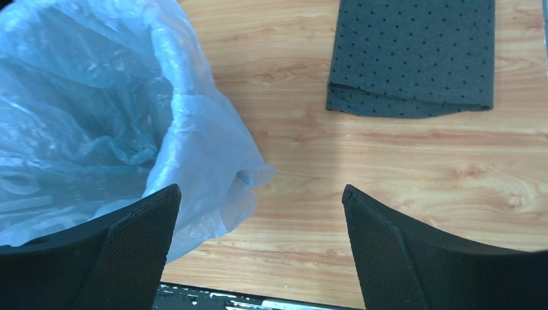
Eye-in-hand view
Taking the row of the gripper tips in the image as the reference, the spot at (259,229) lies below it.
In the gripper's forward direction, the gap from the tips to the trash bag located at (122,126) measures 8.0 inches.
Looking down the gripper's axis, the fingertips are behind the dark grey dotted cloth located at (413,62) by 11.3 inches.
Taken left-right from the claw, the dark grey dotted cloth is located 8.5 inches right.
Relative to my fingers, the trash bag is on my left.
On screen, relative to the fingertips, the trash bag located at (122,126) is higher.
